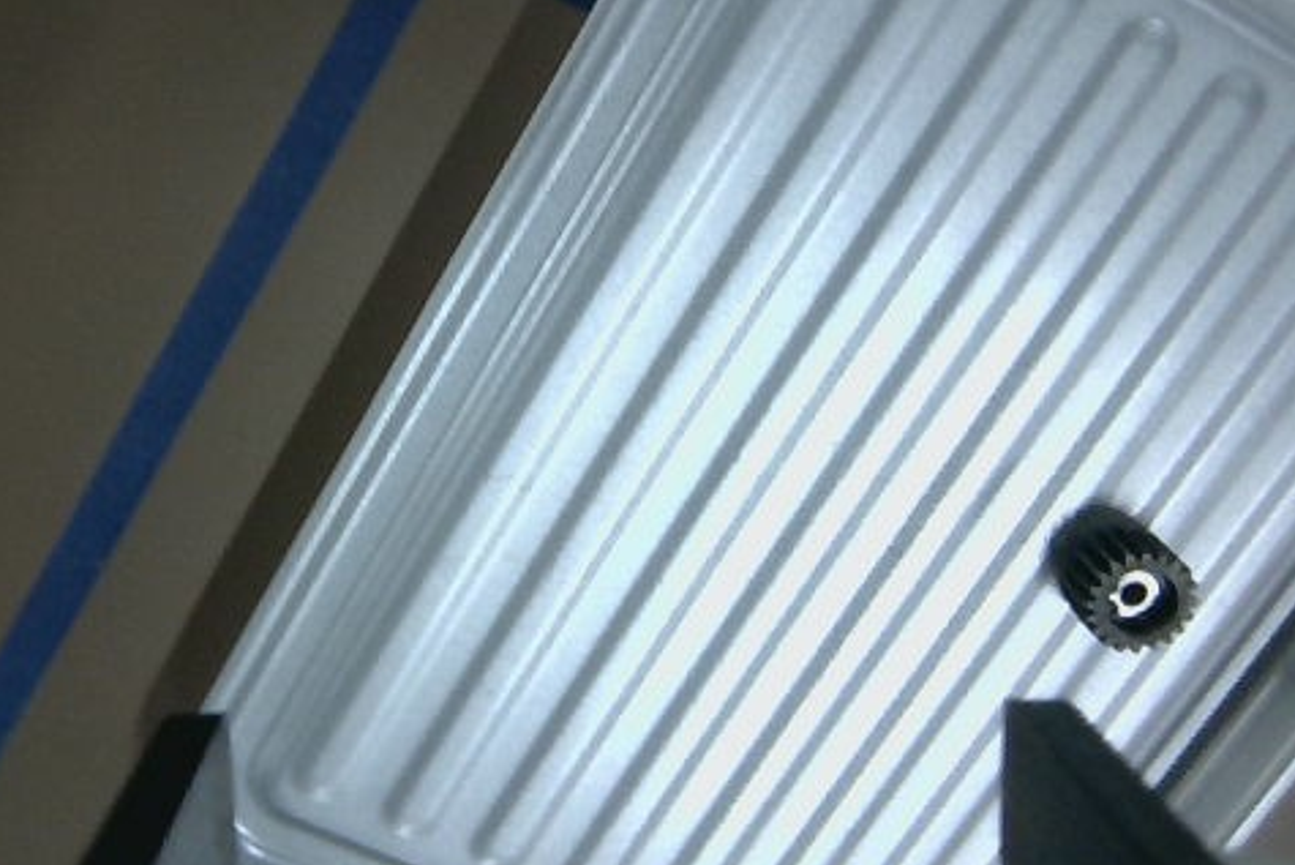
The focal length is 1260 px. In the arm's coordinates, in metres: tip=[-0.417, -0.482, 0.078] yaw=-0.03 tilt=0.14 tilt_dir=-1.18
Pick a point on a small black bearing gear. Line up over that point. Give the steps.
Small black bearing gear: at (1130, 590)
Spot straight below the gripper: (557, 505)
Error right in the picture ≈ 0.108 m
Error up in the picture ≈ -0.019 m
Picture right, in the arm's axes = (cos(yaw), sin(yaw)) = (cos(-0.03), sin(-0.03)) = (1.000, -0.030)
Picture up, in the arm's axes = (-sin(yaw), cos(yaw)) = (0.030, 1.000)
Move = error right × picture right + error up × picture up = 0.108 × (1.000, -0.030) + (-0.019) × (0.030, 1.000) = (0.107, -0.022) m
Target = tip + move = (-0.417, -0.482) + (0.107, -0.022) = (-0.310, -0.504) m
Distance to move = √(0.107² + (-0.022)²) = 0.109 m
Lined up to begin with (within 0.02 m)? 0.109 ≥ 0.02, so no
